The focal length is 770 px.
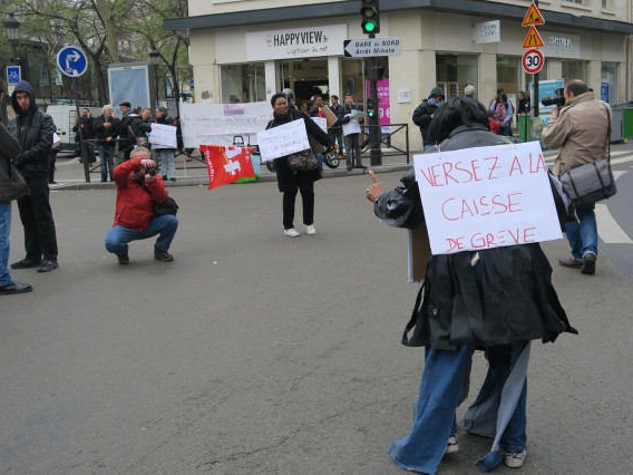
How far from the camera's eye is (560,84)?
24948mm

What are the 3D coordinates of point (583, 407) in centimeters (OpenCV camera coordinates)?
(144, 92, 418)

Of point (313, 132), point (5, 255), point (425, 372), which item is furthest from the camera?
point (313, 132)

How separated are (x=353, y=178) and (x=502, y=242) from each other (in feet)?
44.3

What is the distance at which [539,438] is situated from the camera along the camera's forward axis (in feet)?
12.5

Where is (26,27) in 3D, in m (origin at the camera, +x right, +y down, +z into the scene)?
(-14.17, -10.26, 37.97)

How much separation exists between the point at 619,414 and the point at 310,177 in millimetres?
6114

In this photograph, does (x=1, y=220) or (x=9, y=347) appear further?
(x=1, y=220)

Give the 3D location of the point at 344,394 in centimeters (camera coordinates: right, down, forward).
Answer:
(16, 91, 448)

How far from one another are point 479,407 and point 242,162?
10914 mm

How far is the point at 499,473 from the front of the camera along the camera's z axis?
137 inches

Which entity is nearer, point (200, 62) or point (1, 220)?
point (1, 220)

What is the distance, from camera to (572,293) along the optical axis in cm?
663

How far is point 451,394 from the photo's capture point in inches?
132

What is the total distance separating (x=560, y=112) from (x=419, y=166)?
4.64 meters

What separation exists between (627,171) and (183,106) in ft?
35.0

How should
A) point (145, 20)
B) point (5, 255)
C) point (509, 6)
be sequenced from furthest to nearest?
1. point (145, 20)
2. point (509, 6)
3. point (5, 255)

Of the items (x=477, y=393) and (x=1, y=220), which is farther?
(x=1, y=220)

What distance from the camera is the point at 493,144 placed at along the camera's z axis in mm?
3347

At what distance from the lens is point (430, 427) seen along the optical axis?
341 cm

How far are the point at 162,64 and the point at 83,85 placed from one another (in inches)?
223

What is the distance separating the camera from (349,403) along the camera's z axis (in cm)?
435

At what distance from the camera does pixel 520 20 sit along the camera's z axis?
2736 cm
